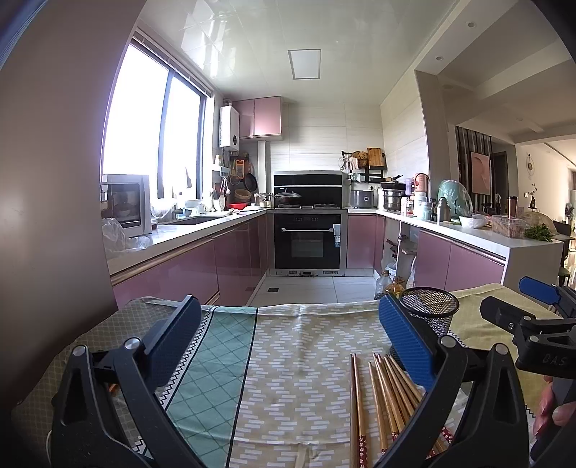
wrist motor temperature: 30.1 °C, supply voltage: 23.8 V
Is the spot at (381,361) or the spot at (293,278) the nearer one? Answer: Should be the spot at (381,361).
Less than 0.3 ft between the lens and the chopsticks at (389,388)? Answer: No.
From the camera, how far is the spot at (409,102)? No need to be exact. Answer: Around 6 ft.
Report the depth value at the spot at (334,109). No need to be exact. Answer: The camera is 9 ft from the spot at (334,109).
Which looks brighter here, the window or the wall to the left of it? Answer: The window
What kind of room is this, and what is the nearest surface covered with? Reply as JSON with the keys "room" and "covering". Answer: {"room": "kitchen", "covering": "patterned cloth"}
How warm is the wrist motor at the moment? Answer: 30.1 °C
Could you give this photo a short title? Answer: Robot grippers at a kitchen table
